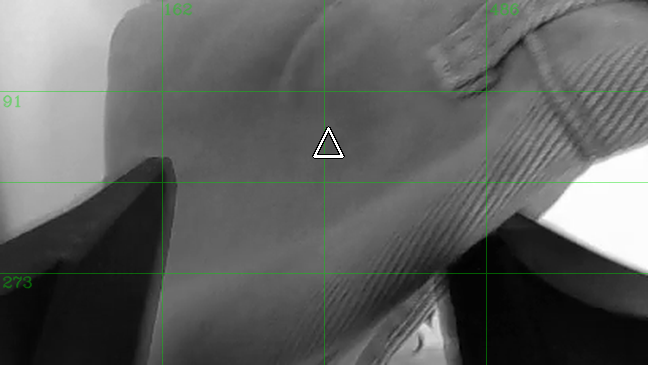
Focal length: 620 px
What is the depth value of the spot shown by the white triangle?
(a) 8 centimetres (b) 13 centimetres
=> (b) 13 centimetres
